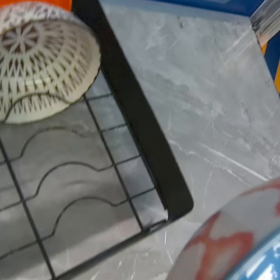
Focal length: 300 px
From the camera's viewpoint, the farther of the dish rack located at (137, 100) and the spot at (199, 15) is the spot at (199, 15).
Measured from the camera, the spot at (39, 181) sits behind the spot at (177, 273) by 7.9 in.
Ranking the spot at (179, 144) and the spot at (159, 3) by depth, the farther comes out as the spot at (159, 3).
